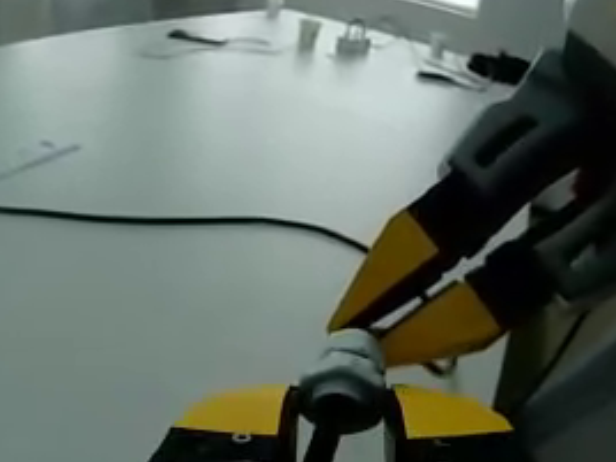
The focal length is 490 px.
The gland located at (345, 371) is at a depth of 112 mm.
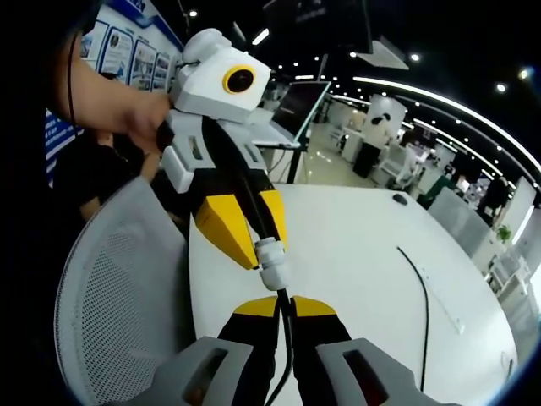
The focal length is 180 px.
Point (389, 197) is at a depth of 796 mm.
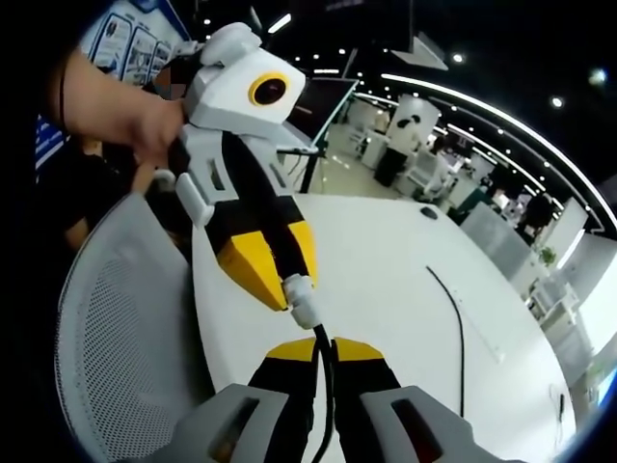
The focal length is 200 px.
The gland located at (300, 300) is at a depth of 107 mm.
